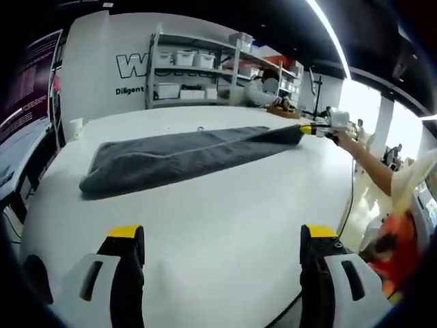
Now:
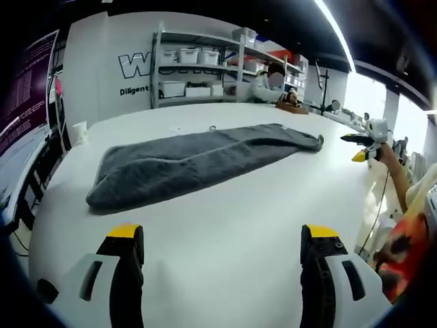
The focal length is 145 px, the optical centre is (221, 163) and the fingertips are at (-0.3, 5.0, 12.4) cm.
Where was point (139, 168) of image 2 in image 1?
[129, 160]
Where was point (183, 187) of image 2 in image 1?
[166, 178]
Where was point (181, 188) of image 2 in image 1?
[164, 179]
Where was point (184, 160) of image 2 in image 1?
[169, 156]
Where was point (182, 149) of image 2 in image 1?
[169, 147]
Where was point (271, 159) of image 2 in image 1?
[252, 157]
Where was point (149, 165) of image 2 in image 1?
[137, 158]
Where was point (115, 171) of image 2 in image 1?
[107, 163]
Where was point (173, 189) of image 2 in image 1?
[157, 179]
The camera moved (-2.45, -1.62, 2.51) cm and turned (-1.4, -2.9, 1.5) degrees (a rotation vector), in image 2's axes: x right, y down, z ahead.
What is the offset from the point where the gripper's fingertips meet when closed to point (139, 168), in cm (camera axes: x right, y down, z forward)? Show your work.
Same point in image 1: (129, 160)
Lens distortion: too large to triangulate
Estimated depth ≈ 22.9 cm
Right of the camera ≈ -14.5 cm
Down from the camera ≈ 0.9 cm
Offset = (right, down, depth) − fingertips = (-14.5, 0.9, 22.9) − (-0.3, 5.0, 12.4) = (-14.2, -4.1, 10.5) cm
Between the fingers? no
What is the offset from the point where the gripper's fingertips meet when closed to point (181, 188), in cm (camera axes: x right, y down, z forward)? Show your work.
Same point in image 1: (164, 179)
Lens distortion: too large to triangulate
Estimated depth ≈ 22.5 cm
Right of the camera ≈ -6.4 cm
Down from the camera ≈ 4.1 cm
Offset = (right, down, depth) − fingertips = (-6.4, 4.1, 22.5) − (-0.3, 5.0, 12.4) = (-6.1, -0.9, 10.1) cm
Between the fingers? no
